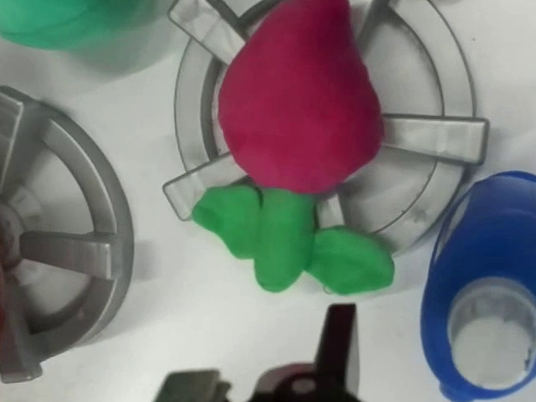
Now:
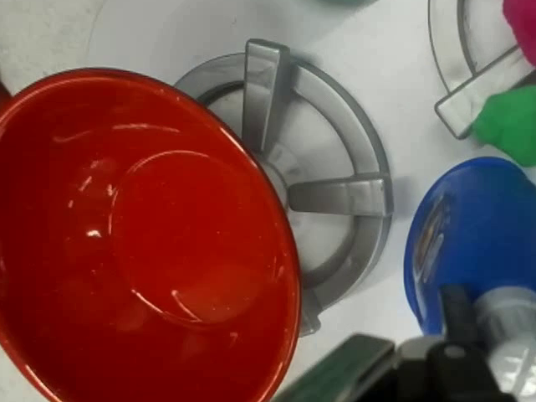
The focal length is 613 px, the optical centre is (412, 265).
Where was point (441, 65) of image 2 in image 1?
[182, 146]
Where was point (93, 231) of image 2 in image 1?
out of view
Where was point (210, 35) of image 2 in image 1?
out of view
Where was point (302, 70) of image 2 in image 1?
[52, 123]
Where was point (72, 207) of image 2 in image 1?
out of view
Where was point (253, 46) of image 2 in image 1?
out of view
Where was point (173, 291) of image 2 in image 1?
out of view
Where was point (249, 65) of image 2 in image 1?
out of view
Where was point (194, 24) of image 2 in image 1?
out of view
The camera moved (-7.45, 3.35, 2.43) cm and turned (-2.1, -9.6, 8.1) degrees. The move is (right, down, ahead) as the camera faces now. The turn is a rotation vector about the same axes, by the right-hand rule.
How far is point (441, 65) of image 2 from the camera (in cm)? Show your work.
Match in image 1: (182, 146)
Lens distortion: small
With the camera's turn undone = (182, 146) rotated by (2.1, 9.6, -8.1) degrees = (277, 154)
Shift in x = 277 - 441 = -164 px
Pixels from centre = 277 - 412 = -135 px
Depth = (focal length * move right - pixels from centre * move ahead) / shift = (613 * (-7.45) - (-135) * 2.43) / (-164) = (-4566.85 - (-328.05)) / (-164) = -4238.8 / (-164) = 25.8 cm
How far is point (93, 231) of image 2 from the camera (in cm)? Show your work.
Match in image 1: out of view, so can't triangulate
Estimated depth ≈ 30.3 cm
